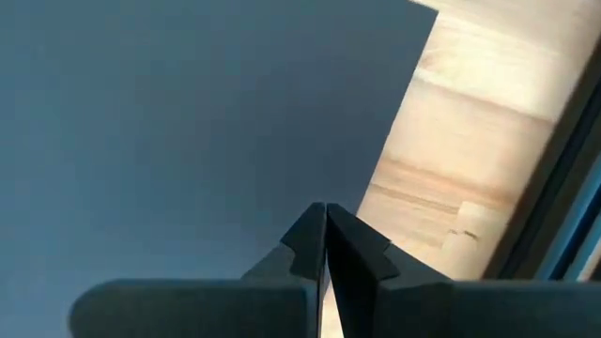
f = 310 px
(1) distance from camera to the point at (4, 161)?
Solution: Maybe 12.0cm.
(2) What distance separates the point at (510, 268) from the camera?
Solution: The depth is 13.5cm.
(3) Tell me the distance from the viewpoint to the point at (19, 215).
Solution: I'd say 12.7cm.
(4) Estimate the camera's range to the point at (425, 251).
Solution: Roughly 14.0cm from the viewpoint.
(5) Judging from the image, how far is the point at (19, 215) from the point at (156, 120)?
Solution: Just about 7.3cm.
